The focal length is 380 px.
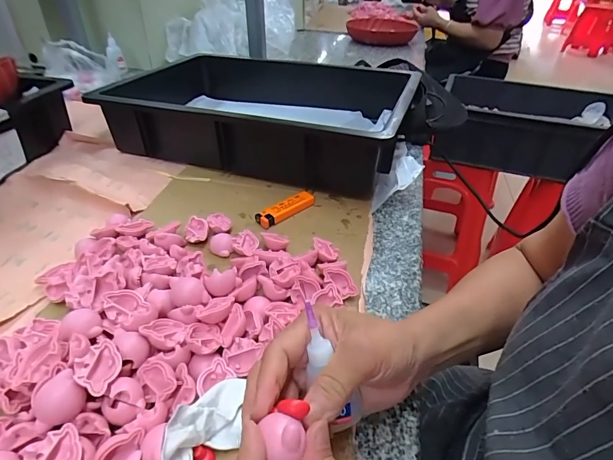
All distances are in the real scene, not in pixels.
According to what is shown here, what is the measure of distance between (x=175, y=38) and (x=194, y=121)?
2.190ft

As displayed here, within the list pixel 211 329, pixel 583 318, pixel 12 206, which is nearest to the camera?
pixel 583 318

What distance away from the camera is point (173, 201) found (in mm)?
490

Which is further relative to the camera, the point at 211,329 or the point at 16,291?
the point at 16,291

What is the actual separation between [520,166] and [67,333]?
49.19 inches

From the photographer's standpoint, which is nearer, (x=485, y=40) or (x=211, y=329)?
(x=211, y=329)

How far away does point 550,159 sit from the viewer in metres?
1.132

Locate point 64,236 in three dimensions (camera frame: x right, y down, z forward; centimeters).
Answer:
(-27.7, 0.8, 43.8)

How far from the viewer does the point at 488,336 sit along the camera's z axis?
317 mm

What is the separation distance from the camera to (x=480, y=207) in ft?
4.254

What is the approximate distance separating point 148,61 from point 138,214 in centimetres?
73.9

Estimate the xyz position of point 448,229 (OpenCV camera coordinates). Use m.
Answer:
(0.687, -0.004, 1.857)

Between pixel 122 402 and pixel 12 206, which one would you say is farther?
pixel 12 206

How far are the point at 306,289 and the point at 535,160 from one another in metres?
1.085

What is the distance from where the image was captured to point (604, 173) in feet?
0.854

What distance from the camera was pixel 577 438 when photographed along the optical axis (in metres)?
0.185

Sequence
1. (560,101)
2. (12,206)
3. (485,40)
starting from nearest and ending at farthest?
(12,206), (560,101), (485,40)

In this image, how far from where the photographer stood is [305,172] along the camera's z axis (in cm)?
50.6

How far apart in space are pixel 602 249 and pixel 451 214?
1.665 m

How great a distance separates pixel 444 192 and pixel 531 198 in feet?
1.300

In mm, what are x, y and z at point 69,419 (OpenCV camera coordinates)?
(-153, 122, 247)

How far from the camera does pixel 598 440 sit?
17.6 cm

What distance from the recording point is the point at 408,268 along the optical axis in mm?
419
